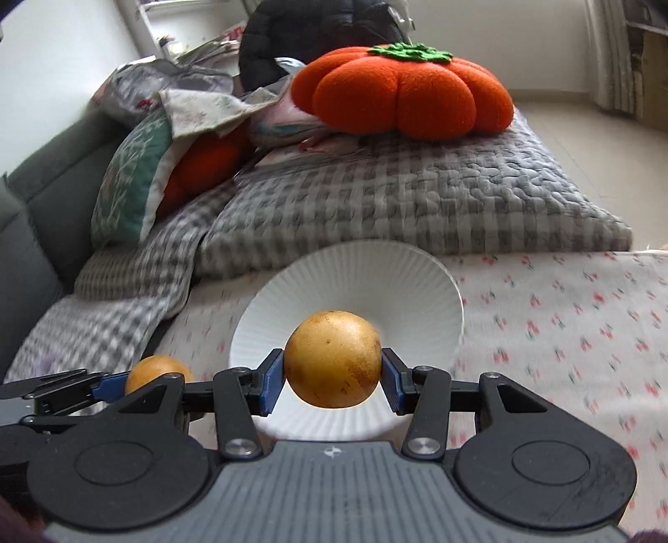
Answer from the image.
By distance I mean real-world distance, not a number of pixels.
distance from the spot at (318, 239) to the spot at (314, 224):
19 millimeters.
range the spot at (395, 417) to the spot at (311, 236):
248 millimeters.
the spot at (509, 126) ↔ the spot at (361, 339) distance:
479 millimeters.
